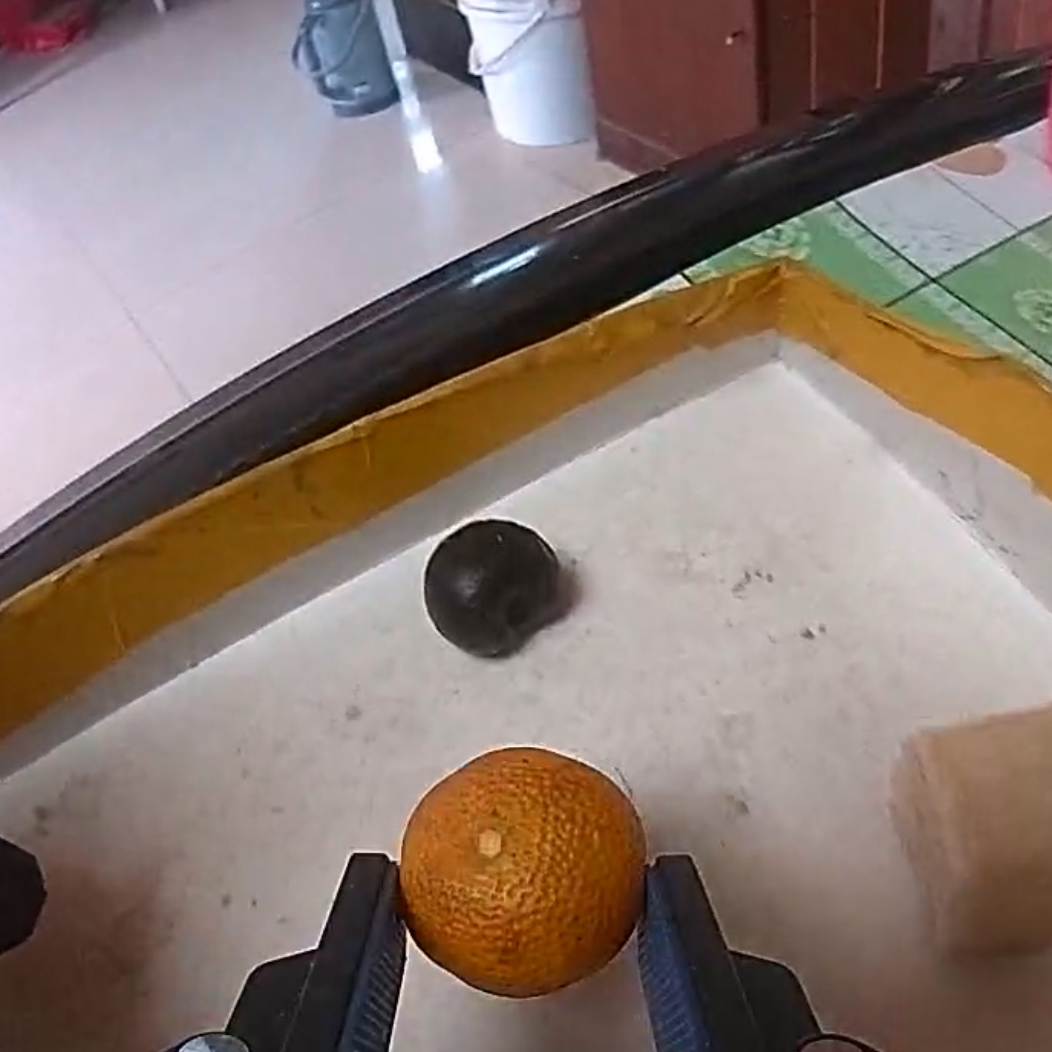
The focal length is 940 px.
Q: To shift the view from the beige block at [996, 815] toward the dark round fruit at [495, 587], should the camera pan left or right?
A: left
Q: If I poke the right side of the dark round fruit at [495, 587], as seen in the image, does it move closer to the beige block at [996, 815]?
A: no
